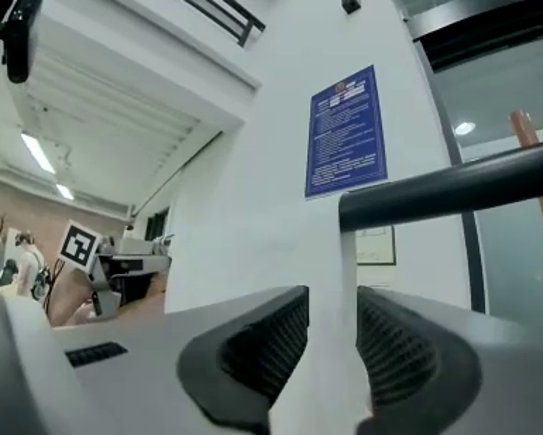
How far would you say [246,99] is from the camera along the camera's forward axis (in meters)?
1.344

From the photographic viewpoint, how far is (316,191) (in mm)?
681

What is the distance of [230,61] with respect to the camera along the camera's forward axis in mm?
1159

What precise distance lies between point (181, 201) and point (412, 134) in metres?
2.071

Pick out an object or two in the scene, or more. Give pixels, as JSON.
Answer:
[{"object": "rail", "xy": [535, 180]}, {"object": "cloth", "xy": [330, 383]}]

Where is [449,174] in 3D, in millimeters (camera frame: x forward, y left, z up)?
(76, -82, 18)

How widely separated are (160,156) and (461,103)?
3.000 meters

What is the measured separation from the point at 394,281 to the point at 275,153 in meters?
0.720

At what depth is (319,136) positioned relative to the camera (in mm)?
719

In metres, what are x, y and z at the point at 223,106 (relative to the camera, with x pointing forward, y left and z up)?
(1.238, 0.323, 0.668)

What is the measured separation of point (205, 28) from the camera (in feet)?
3.411

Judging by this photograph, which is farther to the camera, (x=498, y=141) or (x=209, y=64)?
(x=209, y=64)

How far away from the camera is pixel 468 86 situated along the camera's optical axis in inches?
23.14

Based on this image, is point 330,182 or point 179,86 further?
point 179,86

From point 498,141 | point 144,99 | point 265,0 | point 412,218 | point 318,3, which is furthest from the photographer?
point 265,0

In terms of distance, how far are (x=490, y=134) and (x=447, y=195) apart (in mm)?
925

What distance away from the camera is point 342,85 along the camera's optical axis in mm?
677

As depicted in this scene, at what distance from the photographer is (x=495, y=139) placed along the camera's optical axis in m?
0.492
